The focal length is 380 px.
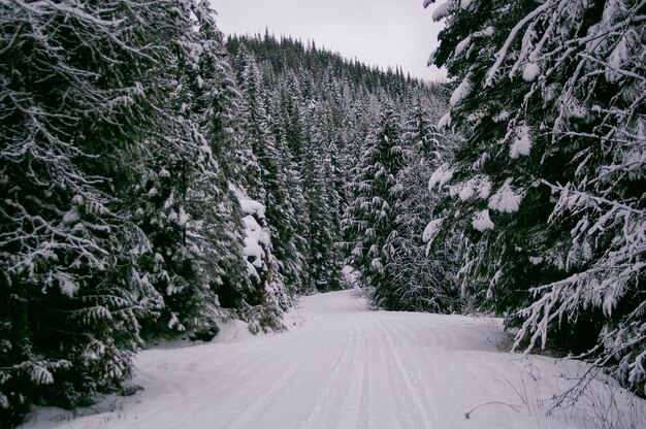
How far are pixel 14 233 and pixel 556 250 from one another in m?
8.11

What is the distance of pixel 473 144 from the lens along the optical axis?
27.9 ft

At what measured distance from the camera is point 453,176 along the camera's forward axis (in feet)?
29.6

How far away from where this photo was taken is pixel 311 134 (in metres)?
53.0

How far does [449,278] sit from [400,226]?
4.50m

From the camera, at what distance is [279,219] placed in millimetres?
31609

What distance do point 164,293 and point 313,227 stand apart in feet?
113

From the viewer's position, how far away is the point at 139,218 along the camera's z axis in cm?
1105

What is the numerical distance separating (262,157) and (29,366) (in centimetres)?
2746

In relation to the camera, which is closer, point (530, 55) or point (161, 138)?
point (530, 55)

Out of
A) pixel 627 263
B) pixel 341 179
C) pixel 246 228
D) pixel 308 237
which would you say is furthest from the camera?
pixel 341 179

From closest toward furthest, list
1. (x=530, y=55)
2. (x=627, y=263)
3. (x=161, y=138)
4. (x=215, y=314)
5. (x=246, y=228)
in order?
(x=627, y=263)
(x=530, y=55)
(x=161, y=138)
(x=215, y=314)
(x=246, y=228)

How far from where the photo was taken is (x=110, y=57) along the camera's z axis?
19.0ft

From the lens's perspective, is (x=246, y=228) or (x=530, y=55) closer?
(x=530, y=55)

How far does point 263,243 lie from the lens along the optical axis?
19.1 metres

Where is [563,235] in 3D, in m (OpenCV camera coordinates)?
(4.27, 0.37, 6.78)

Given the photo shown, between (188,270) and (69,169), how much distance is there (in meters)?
7.06

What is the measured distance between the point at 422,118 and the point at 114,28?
82.9 ft

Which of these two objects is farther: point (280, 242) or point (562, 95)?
point (280, 242)

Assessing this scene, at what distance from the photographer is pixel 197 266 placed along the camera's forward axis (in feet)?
39.3

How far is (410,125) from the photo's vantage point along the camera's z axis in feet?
98.2

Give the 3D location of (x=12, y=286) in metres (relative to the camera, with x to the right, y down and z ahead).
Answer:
(-3.93, 0.91, 4.85)

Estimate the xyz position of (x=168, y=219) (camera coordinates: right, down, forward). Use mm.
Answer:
(-4746, 143, 11773)
